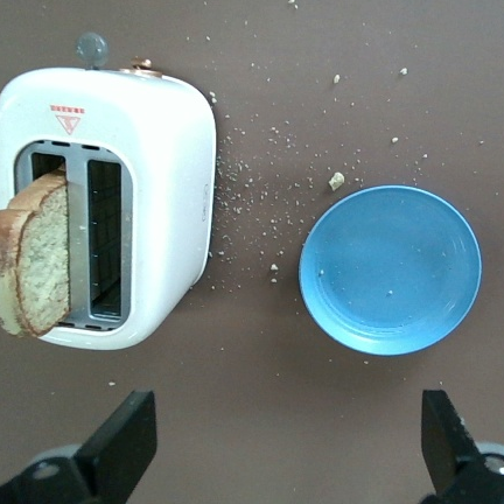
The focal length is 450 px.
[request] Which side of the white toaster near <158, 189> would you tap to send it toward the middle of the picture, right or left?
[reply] left
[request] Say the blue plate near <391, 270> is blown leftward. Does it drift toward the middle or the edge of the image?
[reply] the middle
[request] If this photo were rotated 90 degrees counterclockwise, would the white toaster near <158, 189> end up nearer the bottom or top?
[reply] bottom
